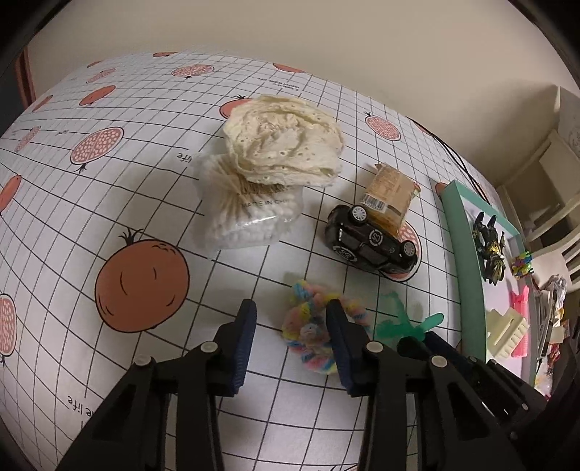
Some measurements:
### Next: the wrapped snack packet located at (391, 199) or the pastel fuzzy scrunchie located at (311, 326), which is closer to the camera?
the pastel fuzzy scrunchie

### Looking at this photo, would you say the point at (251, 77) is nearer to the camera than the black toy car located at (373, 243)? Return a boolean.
false

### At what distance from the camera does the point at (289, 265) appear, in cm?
14.7 centimetres

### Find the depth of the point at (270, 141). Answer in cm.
11.6 centimetres

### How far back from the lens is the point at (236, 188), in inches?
5.0 inches

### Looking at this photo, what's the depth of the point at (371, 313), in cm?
14.6 centimetres

